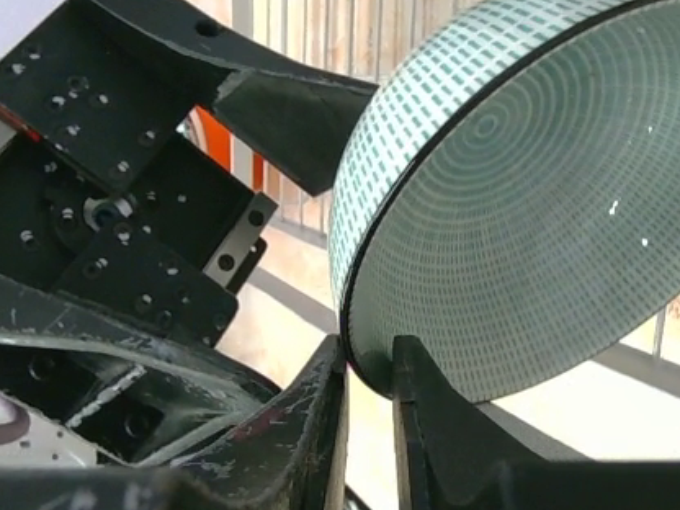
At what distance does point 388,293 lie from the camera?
0.15 m

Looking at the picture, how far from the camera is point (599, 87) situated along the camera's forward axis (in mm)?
147

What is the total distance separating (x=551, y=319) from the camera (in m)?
0.18

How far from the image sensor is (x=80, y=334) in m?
0.15

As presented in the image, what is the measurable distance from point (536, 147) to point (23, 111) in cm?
14.9

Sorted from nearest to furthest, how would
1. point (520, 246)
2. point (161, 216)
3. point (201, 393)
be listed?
point (201, 393)
point (520, 246)
point (161, 216)

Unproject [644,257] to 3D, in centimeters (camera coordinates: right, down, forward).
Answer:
(8.4, 0.1, 17.1)

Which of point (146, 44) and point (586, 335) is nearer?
point (586, 335)

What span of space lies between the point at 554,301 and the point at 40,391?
14.3 cm

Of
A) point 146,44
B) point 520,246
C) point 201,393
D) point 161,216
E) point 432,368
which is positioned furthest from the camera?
point 161,216

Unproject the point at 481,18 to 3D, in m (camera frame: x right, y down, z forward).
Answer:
(0.026, -0.043, 0.113)

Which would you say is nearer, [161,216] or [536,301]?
[536,301]

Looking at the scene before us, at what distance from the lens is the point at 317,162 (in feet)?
0.68

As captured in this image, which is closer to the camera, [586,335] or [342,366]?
[342,366]

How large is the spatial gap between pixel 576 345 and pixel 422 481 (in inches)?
4.65

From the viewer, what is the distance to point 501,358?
17.5 cm

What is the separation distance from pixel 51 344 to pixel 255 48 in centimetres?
10.1

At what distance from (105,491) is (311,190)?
0.642 feet

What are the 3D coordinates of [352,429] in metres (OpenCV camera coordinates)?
(0.009, 0.124, 0.459)

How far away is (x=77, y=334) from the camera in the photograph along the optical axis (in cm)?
14.7

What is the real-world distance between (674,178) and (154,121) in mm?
158

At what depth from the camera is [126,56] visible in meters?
0.21

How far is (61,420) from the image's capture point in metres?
0.18
